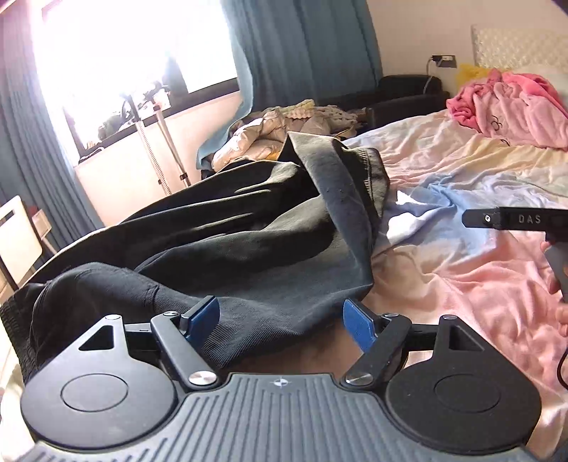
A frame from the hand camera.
> dist the trousers at (220, 245) to the bed at (462, 277)?
Approximately 0.304 metres
> Determine whether the trousers at (220, 245) is located at a distance greater than 0.2 metres from the camera. (Y/N)
Y
> From where this photo was taken, how far away is the bed at (462, 277)?
Approximately 0.256 metres
> How far is the point at (170, 241) from where the picture was taken?
Approximately 0.398 metres
